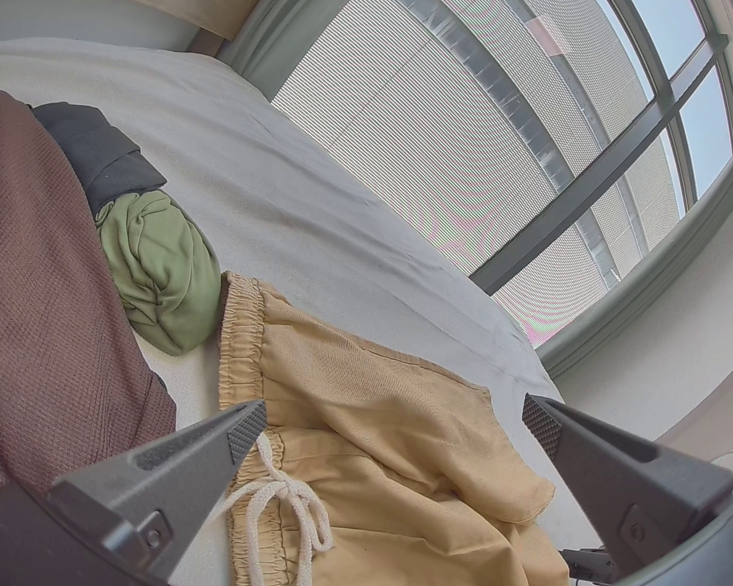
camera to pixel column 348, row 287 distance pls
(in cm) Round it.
39 cm
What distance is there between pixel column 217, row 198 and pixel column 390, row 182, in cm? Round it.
96 cm
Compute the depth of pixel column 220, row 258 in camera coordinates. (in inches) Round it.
10 in
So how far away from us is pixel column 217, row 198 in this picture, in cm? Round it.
30 cm
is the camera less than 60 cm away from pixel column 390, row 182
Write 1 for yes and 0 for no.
0
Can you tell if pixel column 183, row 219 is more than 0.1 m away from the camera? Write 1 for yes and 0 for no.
1
